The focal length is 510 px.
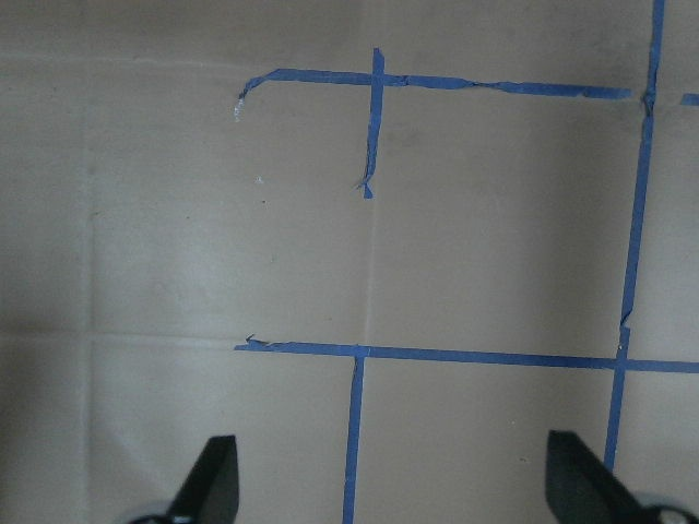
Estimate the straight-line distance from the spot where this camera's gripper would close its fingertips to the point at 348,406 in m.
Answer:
0.318

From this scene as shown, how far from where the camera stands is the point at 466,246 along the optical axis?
454 mm

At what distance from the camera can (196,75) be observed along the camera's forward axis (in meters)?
0.436

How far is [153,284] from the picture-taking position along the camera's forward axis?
1.492 ft

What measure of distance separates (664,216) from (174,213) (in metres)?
0.436

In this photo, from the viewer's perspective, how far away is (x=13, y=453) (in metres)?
0.470

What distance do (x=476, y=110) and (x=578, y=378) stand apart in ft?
0.854

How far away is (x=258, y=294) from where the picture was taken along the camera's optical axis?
1.498 ft

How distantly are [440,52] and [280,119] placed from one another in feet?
0.490

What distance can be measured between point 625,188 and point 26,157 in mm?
527

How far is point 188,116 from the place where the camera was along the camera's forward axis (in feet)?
1.442

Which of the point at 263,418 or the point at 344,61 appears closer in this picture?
the point at 344,61

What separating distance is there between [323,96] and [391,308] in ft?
0.641

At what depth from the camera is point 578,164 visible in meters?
0.447

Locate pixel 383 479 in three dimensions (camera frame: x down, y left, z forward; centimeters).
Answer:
(20.4, -3.0, 47.6)

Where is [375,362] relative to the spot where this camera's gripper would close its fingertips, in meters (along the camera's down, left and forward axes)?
(0.035, -0.010, 0.304)

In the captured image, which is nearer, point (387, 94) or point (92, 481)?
point (387, 94)

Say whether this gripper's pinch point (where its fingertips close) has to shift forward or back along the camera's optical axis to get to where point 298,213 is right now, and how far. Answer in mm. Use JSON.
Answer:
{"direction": "forward", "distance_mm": 289}

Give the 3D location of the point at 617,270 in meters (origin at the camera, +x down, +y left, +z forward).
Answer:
(0.007, -0.239, 0.457)

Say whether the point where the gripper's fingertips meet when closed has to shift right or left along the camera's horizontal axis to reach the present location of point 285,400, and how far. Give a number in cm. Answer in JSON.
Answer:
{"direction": "left", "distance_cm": 7.3}

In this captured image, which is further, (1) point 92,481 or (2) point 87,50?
(1) point 92,481

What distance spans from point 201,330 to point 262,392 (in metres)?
0.080

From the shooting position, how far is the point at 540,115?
17.40 inches

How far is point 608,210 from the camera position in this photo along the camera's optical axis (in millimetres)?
451

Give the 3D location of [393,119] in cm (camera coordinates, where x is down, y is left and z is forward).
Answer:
(-12.4, -3.6, 44.1)
